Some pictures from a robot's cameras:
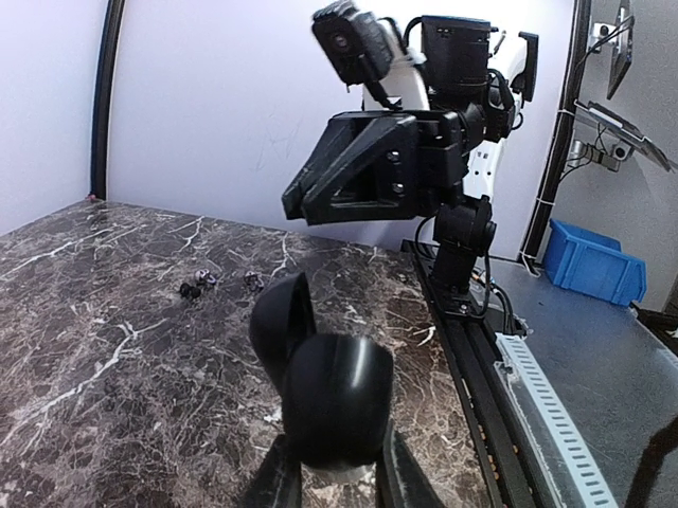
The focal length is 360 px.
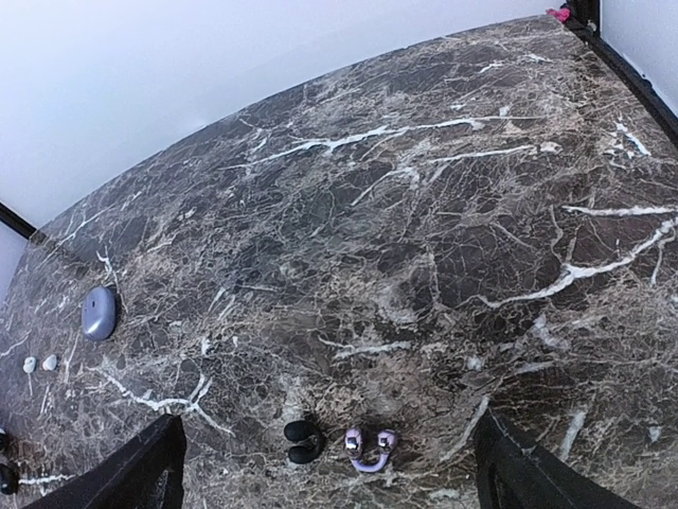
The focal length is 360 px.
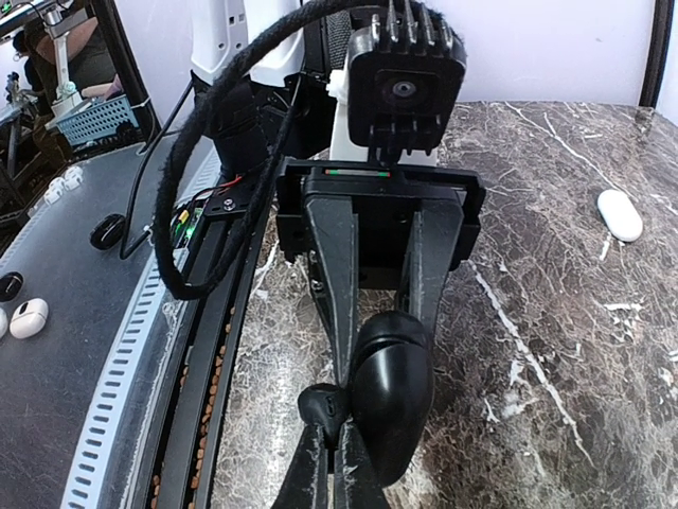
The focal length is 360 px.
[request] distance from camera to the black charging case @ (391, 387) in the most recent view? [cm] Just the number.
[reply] 9.4
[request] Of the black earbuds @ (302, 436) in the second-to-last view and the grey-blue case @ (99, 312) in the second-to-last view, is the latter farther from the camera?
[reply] yes
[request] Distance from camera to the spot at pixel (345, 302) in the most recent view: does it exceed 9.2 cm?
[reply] yes
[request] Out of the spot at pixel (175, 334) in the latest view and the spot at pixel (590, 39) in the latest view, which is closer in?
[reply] spot at pixel (175, 334) in the latest view
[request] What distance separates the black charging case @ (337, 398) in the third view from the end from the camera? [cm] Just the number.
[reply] 6.6
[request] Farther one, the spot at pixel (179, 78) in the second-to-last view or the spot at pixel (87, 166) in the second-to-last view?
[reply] spot at pixel (87, 166) in the second-to-last view
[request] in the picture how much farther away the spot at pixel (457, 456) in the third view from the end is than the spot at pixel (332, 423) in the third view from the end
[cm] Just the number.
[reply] 18.7
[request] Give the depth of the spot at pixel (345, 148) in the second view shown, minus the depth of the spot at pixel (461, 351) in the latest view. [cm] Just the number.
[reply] 7.9
